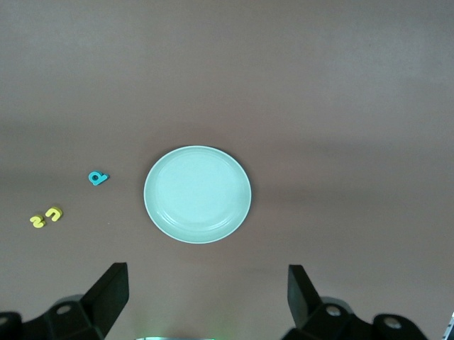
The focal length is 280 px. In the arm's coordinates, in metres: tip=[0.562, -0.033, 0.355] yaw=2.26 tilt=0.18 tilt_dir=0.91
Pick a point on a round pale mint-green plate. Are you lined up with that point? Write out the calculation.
Round pale mint-green plate: pixel (197, 195)
Where the gripper would land: (212, 149)
Gap right in the image ≈ -0.031 m
Gap up in the image ≈ -0.095 m
Image right, in the arm's axes = (cos(yaw), sin(yaw)) = (cos(2.26), sin(2.26)) = (-0.636, 0.772)
Image up, in the arm's axes = (-sin(yaw), cos(yaw)) = (-0.772, -0.636)
Move = gap right × image right + gap up × image up = -0.031 × (-0.636, 0.772) + (-0.095) × (-0.772, -0.636) = (0.093, 0.036) m
Target = tip + move = (0.562, -0.033) + (0.093, 0.036) = (0.655, 0.003) m
Length of the move = √(0.093² + 0.036²) = 0.100 m
Lined up (within 0.02 m)? 0.100 ≥ 0.02, so no
